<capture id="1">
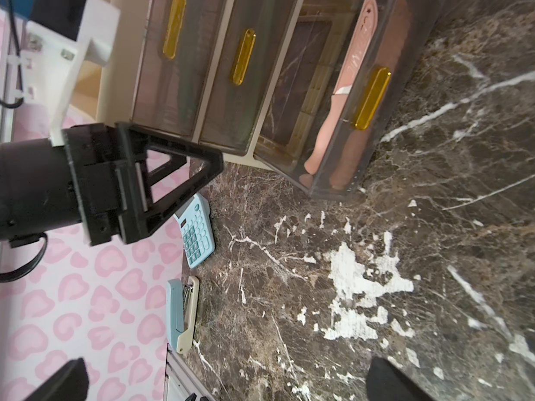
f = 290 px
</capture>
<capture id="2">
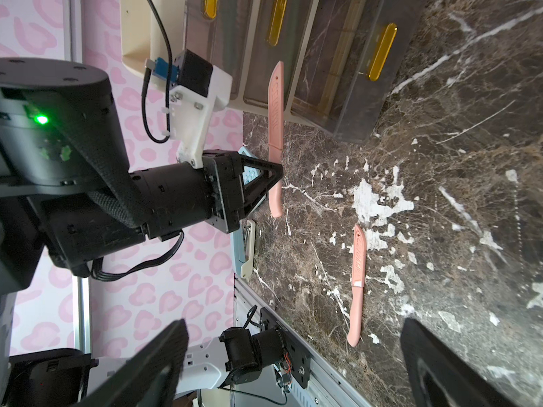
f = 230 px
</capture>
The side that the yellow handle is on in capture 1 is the left.
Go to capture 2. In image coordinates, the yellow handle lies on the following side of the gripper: right.
